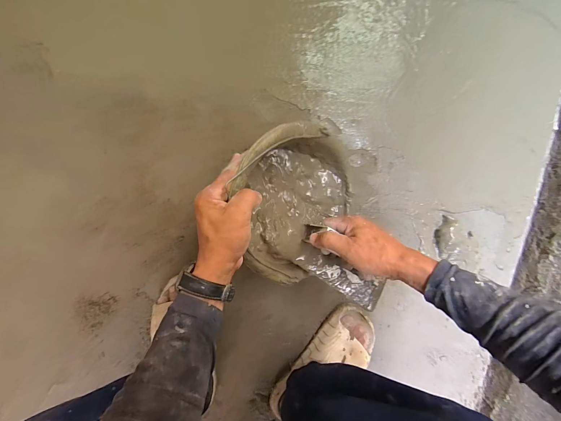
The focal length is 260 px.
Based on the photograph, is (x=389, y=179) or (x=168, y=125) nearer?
(x=168, y=125)

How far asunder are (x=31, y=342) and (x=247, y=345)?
42.1 centimetres

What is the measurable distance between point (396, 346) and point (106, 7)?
1.03 metres

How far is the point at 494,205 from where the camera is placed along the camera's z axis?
2.197 ft

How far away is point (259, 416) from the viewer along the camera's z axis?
578 millimetres

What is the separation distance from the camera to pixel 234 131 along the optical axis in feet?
1.91

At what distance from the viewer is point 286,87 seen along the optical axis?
0.60 metres

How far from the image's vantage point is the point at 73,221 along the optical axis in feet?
1.72

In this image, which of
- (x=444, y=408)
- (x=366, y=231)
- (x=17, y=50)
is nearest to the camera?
(x=444, y=408)

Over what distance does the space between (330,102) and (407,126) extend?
0.19 metres

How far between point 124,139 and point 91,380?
0.49m

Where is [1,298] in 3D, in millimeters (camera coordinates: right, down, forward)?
(-537, 168, 501)

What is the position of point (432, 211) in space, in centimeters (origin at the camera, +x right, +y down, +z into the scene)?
(37.5, 0.3, 64.2)

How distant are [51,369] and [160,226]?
13.72 inches

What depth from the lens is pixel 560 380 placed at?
9.49 inches

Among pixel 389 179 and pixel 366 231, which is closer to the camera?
pixel 366 231

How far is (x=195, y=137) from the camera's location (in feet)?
1.86

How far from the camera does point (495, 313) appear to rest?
0.904 ft

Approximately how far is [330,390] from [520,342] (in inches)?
9.66

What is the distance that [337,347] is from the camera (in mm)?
534

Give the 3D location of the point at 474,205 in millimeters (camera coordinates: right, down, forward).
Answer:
(506, -14, 680)

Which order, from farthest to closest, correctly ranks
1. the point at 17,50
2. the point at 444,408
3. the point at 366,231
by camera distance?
the point at 17,50
the point at 366,231
the point at 444,408

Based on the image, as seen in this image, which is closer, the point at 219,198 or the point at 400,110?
the point at 219,198
